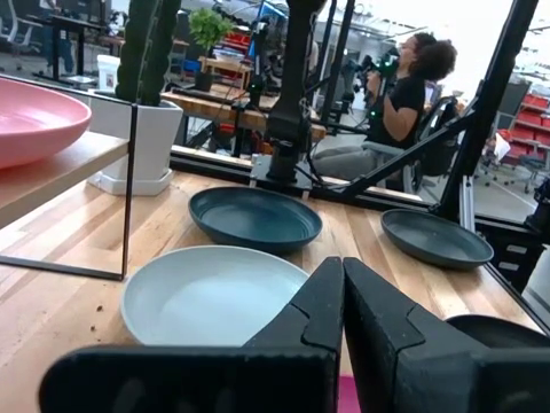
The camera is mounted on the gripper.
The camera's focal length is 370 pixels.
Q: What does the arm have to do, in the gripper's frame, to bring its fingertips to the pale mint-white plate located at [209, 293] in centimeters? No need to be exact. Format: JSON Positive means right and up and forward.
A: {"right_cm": -12, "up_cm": -17, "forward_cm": 25}
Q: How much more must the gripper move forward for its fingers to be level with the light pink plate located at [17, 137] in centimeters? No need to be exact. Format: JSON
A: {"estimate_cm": 10}
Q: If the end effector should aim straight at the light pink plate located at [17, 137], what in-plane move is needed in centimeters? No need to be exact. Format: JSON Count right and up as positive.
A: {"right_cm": -16, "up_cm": 3}
